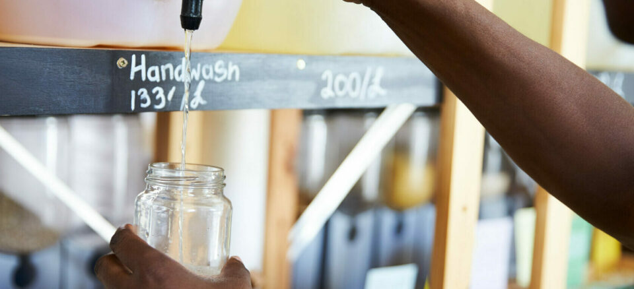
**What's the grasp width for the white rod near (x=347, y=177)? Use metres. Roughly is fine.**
~0.03 m.

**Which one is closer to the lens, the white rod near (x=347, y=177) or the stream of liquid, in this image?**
The stream of liquid.

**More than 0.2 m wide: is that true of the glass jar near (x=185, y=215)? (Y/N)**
N.

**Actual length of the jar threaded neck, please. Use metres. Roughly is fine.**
~0.06 m.

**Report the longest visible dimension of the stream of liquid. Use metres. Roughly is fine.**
~0.19 m.

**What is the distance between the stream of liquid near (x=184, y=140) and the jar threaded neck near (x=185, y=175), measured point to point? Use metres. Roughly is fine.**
~0.03 m.

